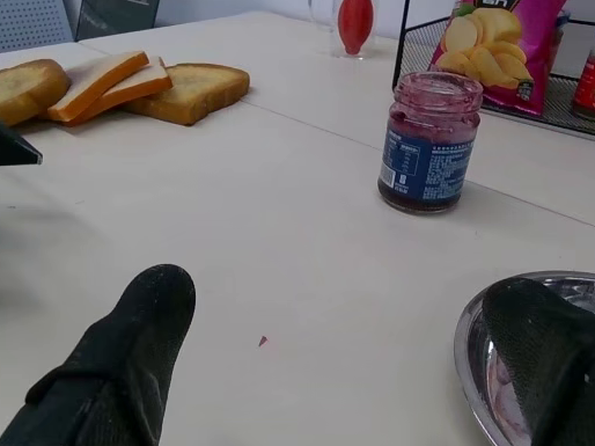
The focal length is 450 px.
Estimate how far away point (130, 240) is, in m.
0.271
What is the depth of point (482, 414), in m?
0.162
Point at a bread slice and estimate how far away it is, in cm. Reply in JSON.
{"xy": [95, 75], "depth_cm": 42.4}
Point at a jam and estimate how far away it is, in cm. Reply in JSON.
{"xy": [434, 119], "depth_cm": 27.1}
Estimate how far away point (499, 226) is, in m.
0.301
